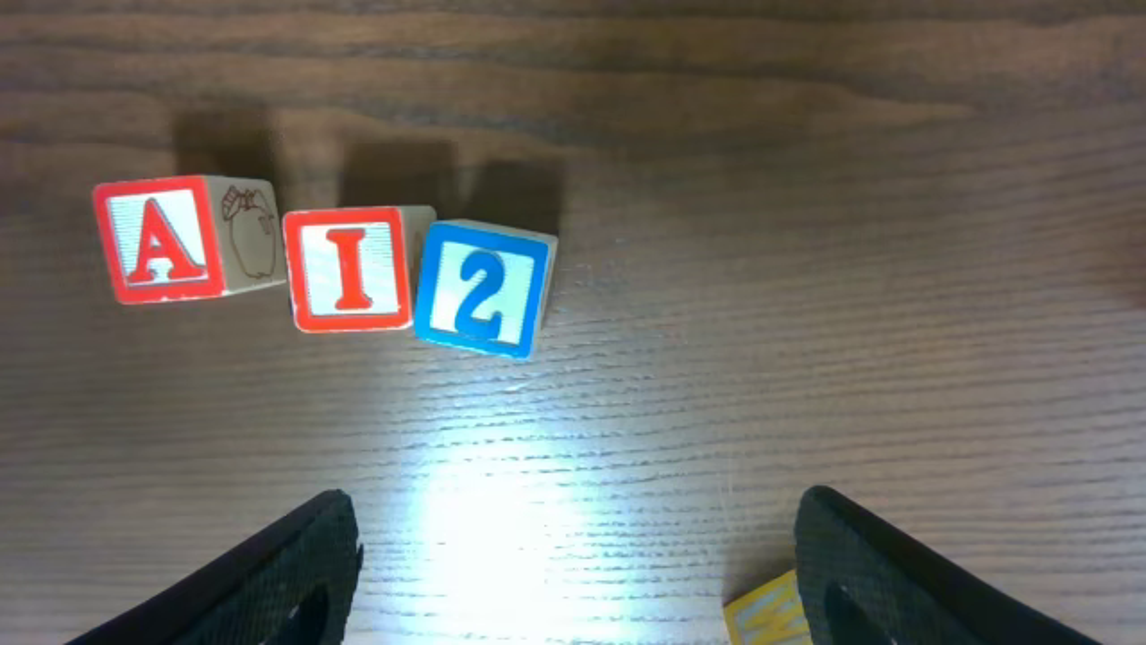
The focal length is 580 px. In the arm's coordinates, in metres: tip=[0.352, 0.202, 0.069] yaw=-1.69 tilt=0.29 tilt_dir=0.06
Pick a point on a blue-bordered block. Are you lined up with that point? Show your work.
Blue-bordered block: at (487, 262)
Where the gripper would land: (583, 396)
Error right in the image ≈ -0.022 m
Error up in the image ≈ 0.042 m
Image right, in the arm's axes = (cos(yaw), sin(yaw)) = (cos(-1.69), sin(-1.69)) = (-0.119, -0.993)
Image up, in the arm's axes = (-sin(yaw), cos(yaw)) = (0.993, -0.119)
Move = error right * image right + error up * image up = -0.022 * (-0.119, -0.993) + 0.042 * (0.993, -0.119) = (0.044, 0.017) m
New position = tip + move = (0.352, 0.202) + (0.044, 0.017) = (0.396, 0.219) m
Distance to move = sqrt(0.044^2 + 0.017^2) = 0.047 m
Lined up (within 0.02 m)? 0.047 >= 0.02, so no
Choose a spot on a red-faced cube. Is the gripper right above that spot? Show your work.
Red-faced cube: at (351, 244)
Where the gripper would land: (583, 396)
Error right in the image ≈ -0.055 m
Error up in the image ≈ 0.046 m
Image right, in the arm's axes = (cos(yaw), sin(yaw)) = (cos(-1.69), sin(-1.69)) = (-0.119, -0.993)
Image up, in the arm's axes = (-sin(yaw), cos(yaw)) = (0.993, -0.119)
Move = error right * image right + error up * image up = -0.055 * (-0.119, -0.993) + 0.046 * (0.993, -0.119) = (0.052, 0.049) m
New position = tip + move = (0.352, 0.202) + (0.052, 0.049) = (0.404, 0.251) m
Distance to move = sqrt(0.052^2 + 0.049^2) = 0.071 m
Lined up (within 0.02 m)? 0.071 >= 0.02, so no
